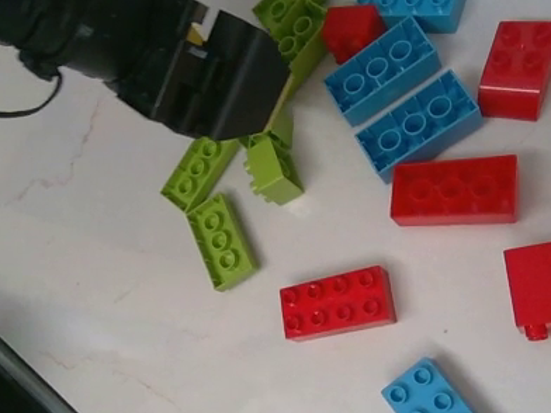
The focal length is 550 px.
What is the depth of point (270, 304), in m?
0.364
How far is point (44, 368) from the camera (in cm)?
46.2
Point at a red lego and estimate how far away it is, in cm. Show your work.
Position in the image: (520, 62)
Opposite edges: (487, 58), (550, 78)
Span in the image = √((550 − 487)² + (78 − 58)²) = 66 px
True span ≈ 3.4 cm
Depth = focal length × true span ÷ span in the image = 550 × 3.4 ÷ 66 = 28.3 cm
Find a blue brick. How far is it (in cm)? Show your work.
Position in the image: (436, 117)
Opposite edges: (371, 161), (468, 95)
Span in the image = √((468 − 371)² + (161 − 95)²) = 117 px
True span ≈ 6.3 cm
Depth = focal length × true span ÷ span in the image = 550 × 6.3 ÷ 117 = 29.6 cm
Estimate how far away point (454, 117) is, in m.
0.309
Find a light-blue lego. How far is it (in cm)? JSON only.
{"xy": [423, 398], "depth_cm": 28.6}
